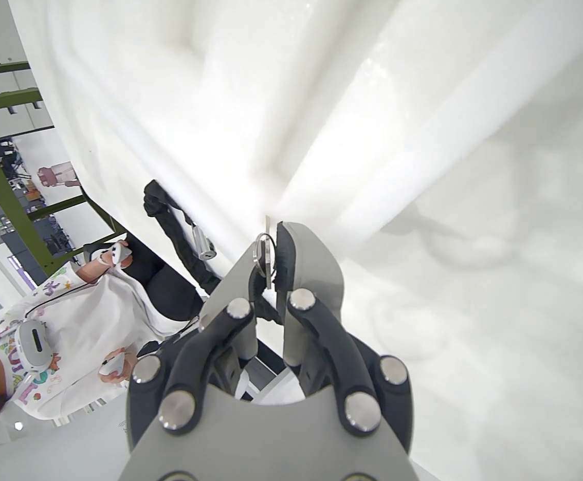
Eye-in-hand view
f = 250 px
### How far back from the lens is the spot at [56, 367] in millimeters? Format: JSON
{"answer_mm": 659}

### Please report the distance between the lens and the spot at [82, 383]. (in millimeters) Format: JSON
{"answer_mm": 700}

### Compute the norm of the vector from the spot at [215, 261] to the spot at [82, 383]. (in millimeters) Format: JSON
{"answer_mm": 786}

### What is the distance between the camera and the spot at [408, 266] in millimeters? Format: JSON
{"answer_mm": 160}

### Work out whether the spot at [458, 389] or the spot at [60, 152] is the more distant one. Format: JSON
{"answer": "spot at [60, 152]"}

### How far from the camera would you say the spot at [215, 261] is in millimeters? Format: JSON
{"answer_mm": 326}

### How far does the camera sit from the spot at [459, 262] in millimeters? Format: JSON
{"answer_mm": 139}

